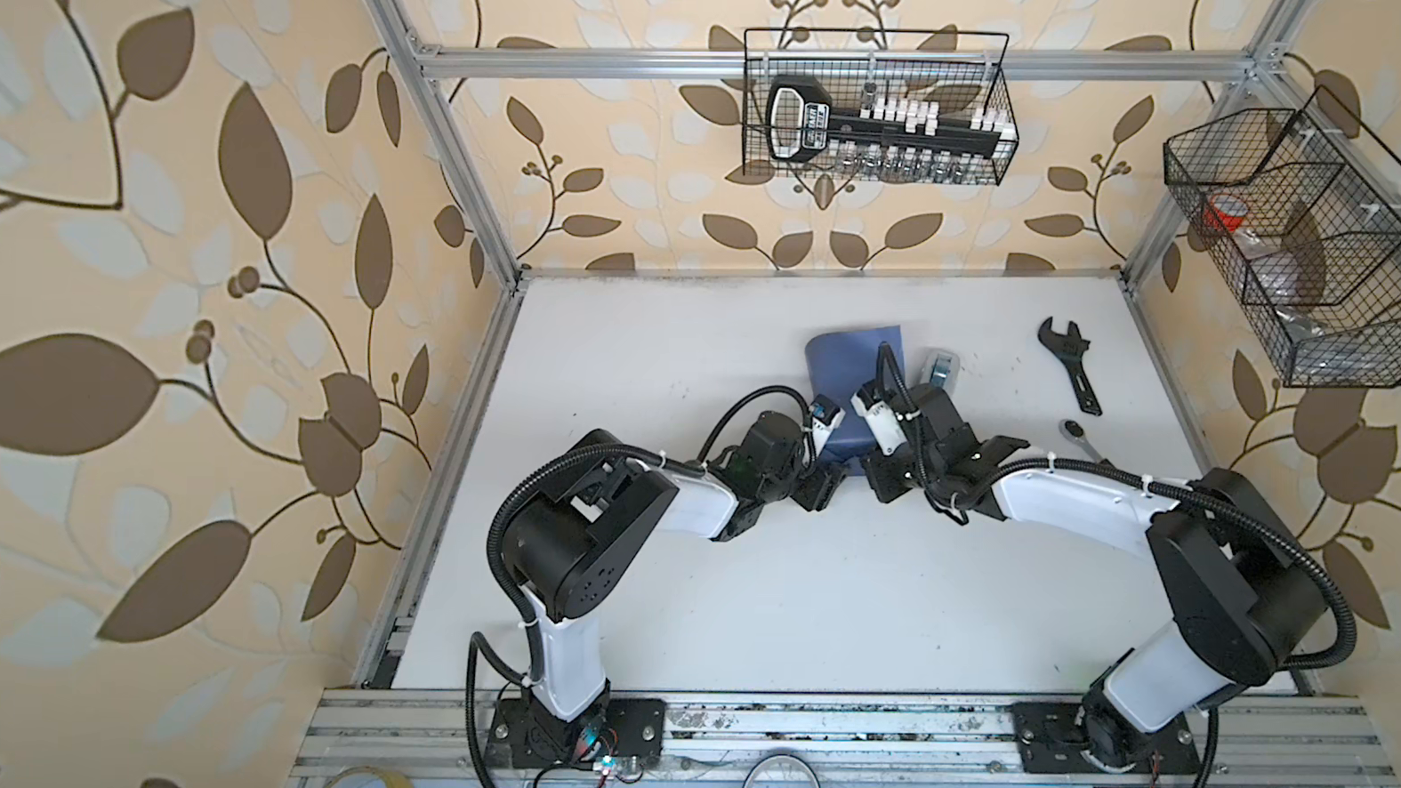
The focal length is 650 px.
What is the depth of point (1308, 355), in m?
0.657
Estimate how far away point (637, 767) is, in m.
0.728
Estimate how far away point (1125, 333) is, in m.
1.146
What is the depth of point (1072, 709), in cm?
76.6
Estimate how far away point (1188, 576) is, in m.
0.460
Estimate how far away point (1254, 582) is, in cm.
45.8
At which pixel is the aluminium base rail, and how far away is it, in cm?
(364, 760), 74.0 cm
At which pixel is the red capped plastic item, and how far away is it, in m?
(1229, 216), 0.819 m
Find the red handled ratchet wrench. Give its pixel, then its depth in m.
(1068, 427), 1.004 m
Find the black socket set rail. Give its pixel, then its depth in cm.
(803, 121), 85.1 cm
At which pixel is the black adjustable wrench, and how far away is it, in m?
(1070, 346), 1.107 m
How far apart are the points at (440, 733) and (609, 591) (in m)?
0.437
